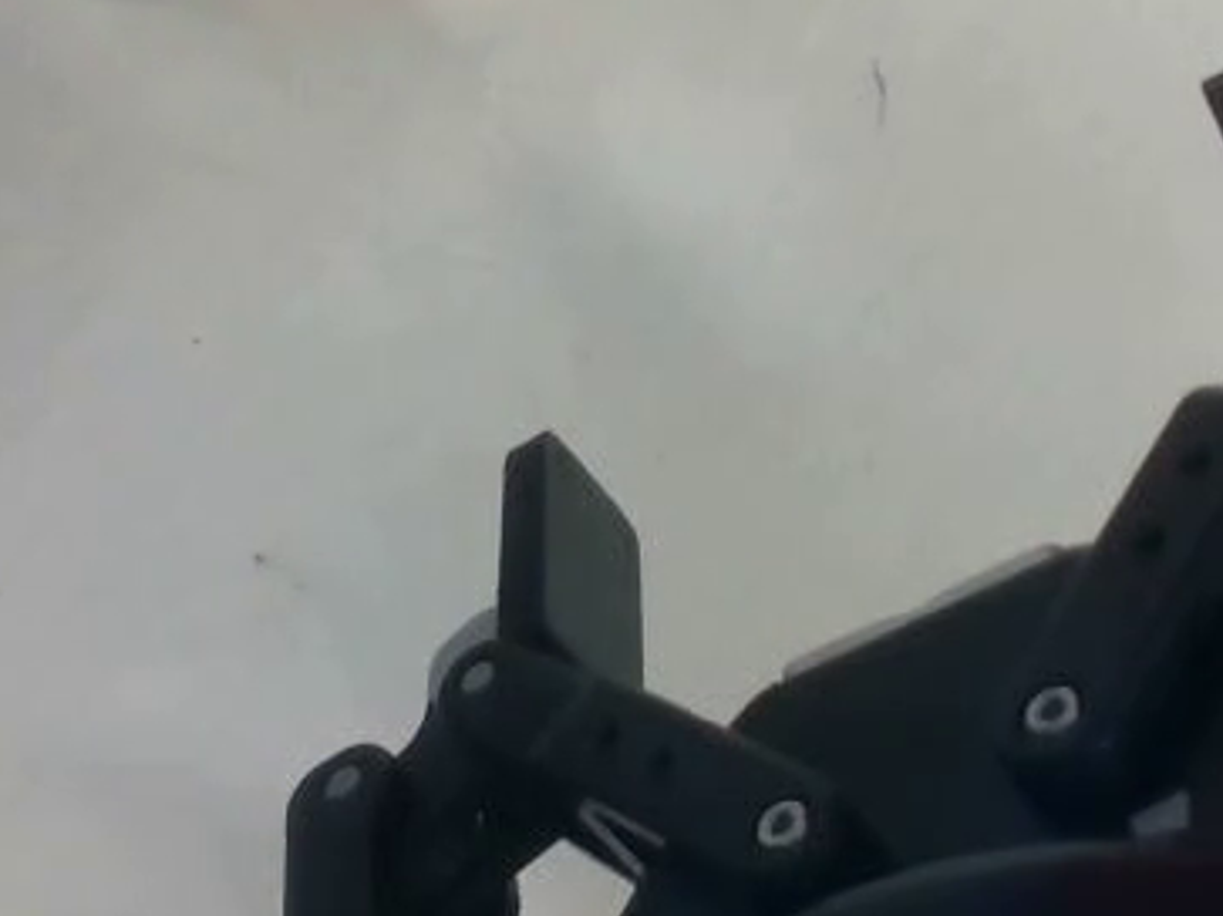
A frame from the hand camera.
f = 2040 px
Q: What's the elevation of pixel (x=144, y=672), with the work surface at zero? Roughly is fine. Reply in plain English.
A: Its height is 0 cm.
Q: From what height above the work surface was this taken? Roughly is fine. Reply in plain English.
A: It's 31 cm up.
